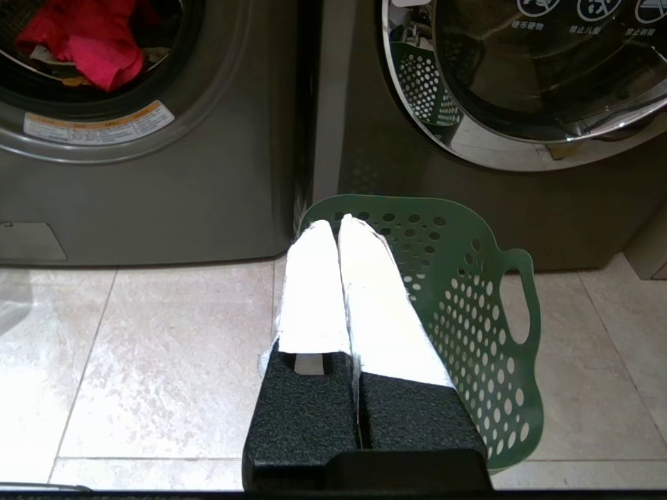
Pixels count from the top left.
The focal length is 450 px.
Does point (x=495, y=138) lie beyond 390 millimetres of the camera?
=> yes
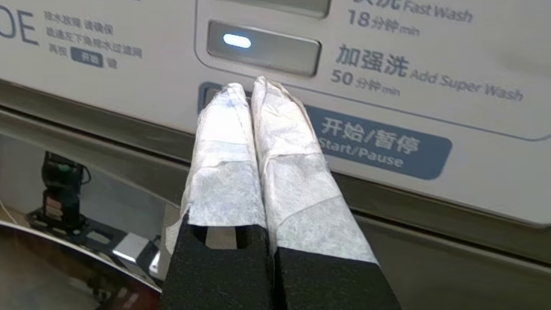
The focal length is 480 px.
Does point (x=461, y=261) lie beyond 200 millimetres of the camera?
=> no
